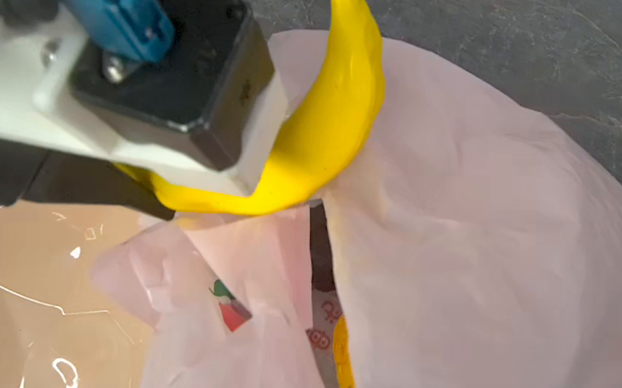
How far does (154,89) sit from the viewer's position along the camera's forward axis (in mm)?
85

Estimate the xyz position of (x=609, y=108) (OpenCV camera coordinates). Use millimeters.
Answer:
(262, -70, 401)

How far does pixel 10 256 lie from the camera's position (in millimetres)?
368

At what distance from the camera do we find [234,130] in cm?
8.9

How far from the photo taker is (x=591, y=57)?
0.419 meters

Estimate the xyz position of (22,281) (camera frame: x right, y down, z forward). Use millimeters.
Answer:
(-205, 57, 375)

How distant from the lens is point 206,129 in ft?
0.275

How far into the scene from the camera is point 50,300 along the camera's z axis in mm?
379

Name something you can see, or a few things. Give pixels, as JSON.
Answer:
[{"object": "bag", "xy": [498, 308]}]

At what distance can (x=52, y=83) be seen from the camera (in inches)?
3.48

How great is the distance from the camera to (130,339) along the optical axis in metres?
0.374
